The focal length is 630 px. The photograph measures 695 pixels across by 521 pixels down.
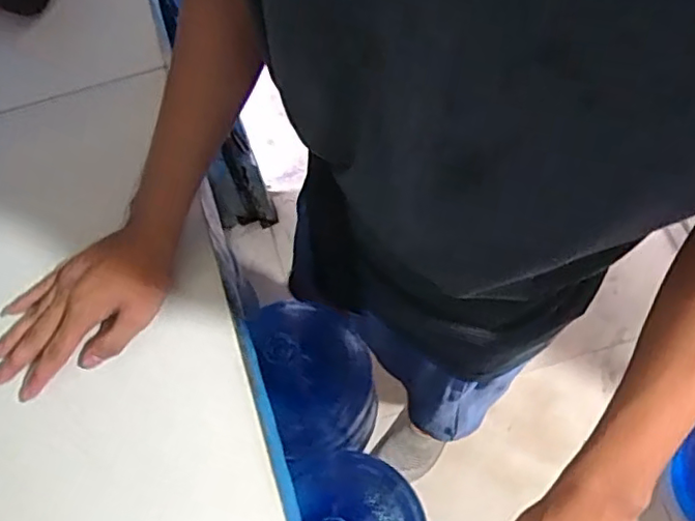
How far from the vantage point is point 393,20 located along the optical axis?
295mm

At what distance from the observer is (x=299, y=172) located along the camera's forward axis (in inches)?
61.74

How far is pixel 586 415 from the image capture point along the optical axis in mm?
1260

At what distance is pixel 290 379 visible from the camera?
3.053 ft

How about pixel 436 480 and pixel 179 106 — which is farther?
pixel 436 480

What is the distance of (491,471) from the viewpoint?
1239mm

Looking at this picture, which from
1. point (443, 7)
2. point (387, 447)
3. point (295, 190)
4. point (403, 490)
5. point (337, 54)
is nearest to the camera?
point (443, 7)

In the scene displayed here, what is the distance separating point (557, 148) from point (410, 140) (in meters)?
0.090

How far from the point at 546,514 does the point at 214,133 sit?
364 mm

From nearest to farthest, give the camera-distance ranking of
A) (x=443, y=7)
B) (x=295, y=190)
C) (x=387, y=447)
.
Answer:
(x=443, y=7)
(x=387, y=447)
(x=295, y=190)

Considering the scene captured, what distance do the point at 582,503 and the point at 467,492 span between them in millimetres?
904

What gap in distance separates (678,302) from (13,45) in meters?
0.635

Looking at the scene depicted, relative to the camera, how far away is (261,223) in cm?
145.2

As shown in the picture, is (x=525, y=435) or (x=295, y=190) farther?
(x=295, y=190)

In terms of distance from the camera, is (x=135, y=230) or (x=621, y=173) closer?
(x=621, y=173)

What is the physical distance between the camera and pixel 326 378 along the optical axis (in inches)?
38.02

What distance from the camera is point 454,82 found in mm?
281

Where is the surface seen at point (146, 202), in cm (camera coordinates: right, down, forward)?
(-16.0, -4.6, 51.5)

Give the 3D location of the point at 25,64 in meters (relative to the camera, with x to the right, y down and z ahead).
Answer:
(-0.318, -0.193, 0.646)

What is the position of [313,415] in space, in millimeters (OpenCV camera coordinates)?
(-50, 233, 939)

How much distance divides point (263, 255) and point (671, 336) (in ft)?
3.791

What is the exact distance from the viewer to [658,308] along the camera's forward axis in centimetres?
39.4

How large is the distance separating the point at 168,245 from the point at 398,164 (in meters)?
0.244
